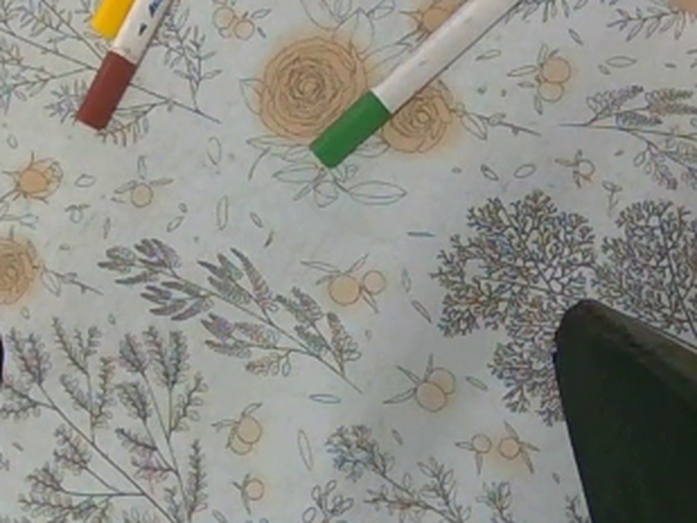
Question: When you look at this picture and think about how far things are from the camera, which would you say is nearer, point (662, 368) or point (321, 32)?
(A) point (662, 368) (B) point (321, 32)
Answer: A

Question: At what distance from the camera does point (668, 424) appear?
(A) 234 mm (B) 500 mm (C) 52 mm (D) 110 mm
Answer: D

Question: What's the length of the vector from point (668, 424) to point (662, 368)? In mm, please. A rough figure will do.
Answer: 7 mm

Question: what depth is point (310, 445) at
(A) 343 mm (B) 82 mm (C) 40 mm (D) 168 mm
Answer: A

Question: Work out how far point (454, 98) is from point (472, 12). In mm, please. A rough figure will do.
Answer: 31 mm

Question: What's the camera depth reading for point (325, 183)?
(A) 1459 mm (B) 357 mm (C) 722 mm (D) 2947 mm
Answer: B

Question: What distance separates point (472, 12) from the camera?
(A) 116 mm (B) 200 mm (C) 344 mm
Answer: C

Question: Give the depth of point (454, 98) relative to the camera.
(A) 731 mm (B) 352 mm
Answer: B

